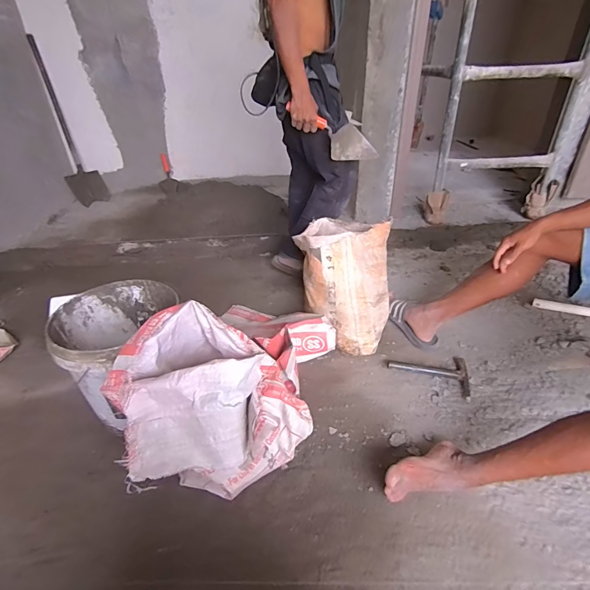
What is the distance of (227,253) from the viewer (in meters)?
1.81

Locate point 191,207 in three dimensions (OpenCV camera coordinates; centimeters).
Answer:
(-60.3, -51.4, 213.7)

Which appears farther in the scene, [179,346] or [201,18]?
[201,18]

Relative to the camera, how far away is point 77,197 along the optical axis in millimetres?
2447

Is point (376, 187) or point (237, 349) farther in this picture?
point (376, 187)

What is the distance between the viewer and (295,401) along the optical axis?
0.92 m

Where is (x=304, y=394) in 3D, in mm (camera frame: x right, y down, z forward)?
(27, 291, 1070)

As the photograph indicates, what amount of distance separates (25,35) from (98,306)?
195.9 cm

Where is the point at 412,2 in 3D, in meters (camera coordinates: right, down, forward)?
(0.504, -1.254, 1.566)

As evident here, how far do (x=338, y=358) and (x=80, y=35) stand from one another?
232.1 cm

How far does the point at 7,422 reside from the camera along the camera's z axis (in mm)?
1005

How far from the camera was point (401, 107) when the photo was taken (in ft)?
5.93

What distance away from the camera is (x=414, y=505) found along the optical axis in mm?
808

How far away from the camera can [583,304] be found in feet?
4.42

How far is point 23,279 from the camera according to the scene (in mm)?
1689

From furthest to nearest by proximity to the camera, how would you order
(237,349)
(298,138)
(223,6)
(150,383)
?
(223,6) > (298,138) > (237,349) > (150,383)

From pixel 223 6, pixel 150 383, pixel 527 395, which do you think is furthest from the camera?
pixel 223 6

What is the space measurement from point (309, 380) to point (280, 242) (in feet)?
2.85

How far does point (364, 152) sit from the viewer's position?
1.17 meters

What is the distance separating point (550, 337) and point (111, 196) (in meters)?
2.61

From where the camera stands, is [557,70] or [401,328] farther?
[557,70]

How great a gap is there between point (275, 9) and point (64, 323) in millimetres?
999

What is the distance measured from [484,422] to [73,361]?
1.02m
